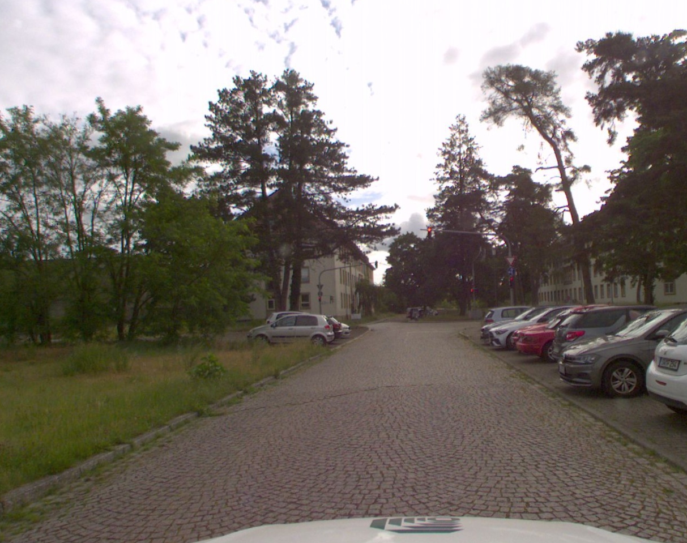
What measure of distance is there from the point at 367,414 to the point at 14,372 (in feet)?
39.6

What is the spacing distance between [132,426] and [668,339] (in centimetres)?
711

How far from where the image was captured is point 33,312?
23.0 metres

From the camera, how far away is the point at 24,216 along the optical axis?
2486 centimetres

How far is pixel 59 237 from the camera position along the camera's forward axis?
25.8 metres

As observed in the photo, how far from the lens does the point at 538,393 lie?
9.19 m

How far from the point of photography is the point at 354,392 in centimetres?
1032

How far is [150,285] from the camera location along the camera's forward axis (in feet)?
74.3

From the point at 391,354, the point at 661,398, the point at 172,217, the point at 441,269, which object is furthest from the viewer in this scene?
the point at 441,269

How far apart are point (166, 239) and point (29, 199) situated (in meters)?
6.66

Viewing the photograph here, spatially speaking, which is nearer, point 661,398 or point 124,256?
point 661,398

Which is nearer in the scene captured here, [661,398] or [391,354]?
[661,398]

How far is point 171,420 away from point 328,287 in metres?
65.4

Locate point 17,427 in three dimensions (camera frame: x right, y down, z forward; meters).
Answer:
(-4.25, 2.07, 7.74)

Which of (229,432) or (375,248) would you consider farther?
(375,248)

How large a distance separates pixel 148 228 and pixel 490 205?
5361cm

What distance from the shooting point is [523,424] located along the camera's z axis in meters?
6.67

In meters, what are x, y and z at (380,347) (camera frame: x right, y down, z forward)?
(1.66, 3.10, 22.51)

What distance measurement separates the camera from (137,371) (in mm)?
15690

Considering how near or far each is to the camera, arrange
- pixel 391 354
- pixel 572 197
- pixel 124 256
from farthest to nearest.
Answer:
pixel 572 197 > pixel 124 256 > pixel 391 354

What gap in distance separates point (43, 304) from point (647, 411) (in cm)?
2300

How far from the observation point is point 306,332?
24.1 meters

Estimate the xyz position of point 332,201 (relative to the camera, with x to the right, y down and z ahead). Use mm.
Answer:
(-535, -5972, 48708)
